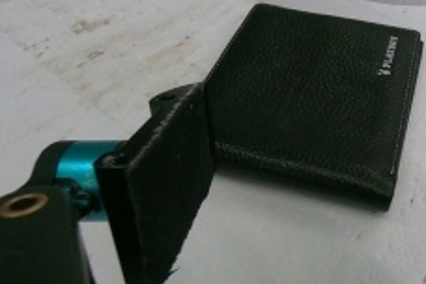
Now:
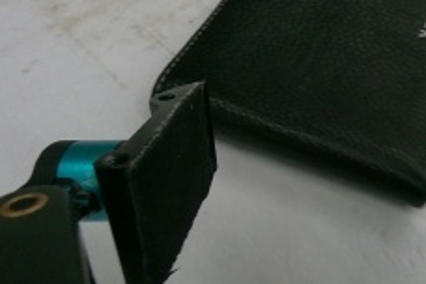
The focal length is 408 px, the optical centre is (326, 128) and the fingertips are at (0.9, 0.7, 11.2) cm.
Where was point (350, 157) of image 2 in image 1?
[323, 176]
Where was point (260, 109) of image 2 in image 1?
[249, 145]
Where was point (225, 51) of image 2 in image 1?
[219, 104]
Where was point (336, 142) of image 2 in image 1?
[311, 165]
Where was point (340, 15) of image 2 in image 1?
[312, 65]
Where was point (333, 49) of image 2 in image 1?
[306, 93]
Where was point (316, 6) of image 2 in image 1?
[291, 60]
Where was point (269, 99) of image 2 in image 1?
[256, 137]
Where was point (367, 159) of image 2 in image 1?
[337, 176]
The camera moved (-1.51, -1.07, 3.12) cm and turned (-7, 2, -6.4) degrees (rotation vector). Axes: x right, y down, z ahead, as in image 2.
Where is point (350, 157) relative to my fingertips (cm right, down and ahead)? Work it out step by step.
Match in image 1: (323, 176)
Lens distortion: small
Without the rotation = (323, 176) rotated by (7, -2, 6.4) degrees = (306, 125)
Shift in x = 306 - 350 = -44 px
Pixels from centre = 306 - 326 = -20 px
Depth = (focal length * move right - pixels from centre * move ahead) / shift = (408 * (-1.51) - (-20) * 3.12) / (-44) = (-616.08 - (-62.4)) / (-44) = -553.68 / (-44) = 12.6 cm
Right of the camera = (x - centre x) * depth / focal length = (350 - 326) * 12.6 / 408 = 0.7 cm
Down from the camera = (y - centre y) * depth / focal length = (157 - 128) * 12.6 / 408 = 0.9 cm
From the fingertips = (right, down, depth) - fingertips = (0.7, 0.9, 12.6) - (0.9, 0.7, 11.2) = (-0.2, 0.2, 1.4) cm
Would closing now pinch that exact spot? maybe
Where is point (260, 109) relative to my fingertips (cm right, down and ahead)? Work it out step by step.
Match in image 1: (249, 145)
Lens distortion: small
Without the rotation = (249, 145) rotated by (7, -2, 6.4) degrees = (235, 86)
Shift in x = 235 - 260 = -25 px
Pixels from centre = 235 - 326 = -91 px
Depth = (focal length * move right - pixels from centre * move ahead) / shift = (408 * (-1.51) - (-91) * 3.12) / (-25) = (-616.08 - (-283.92)) / (-25) = -332.16 / (-25) = 13.3 cm
Right of the camera = (x - centre x) * depth / focal length = (260 - 326) * 13.3 / 408 = -2.2 cm
Down from the camera = (y - centre y) * depth / focal length = (109 - 128) * 13.3 / 408 = -0.6 cm
From the fingertips = (right, down, depth) - fingertips = (-2.2, -0.6, 13.3) - (0.9, 0.7, 11.2) = (-3.1, -1.3, 2.1) cm
Would closing now pinch that exact spot? no
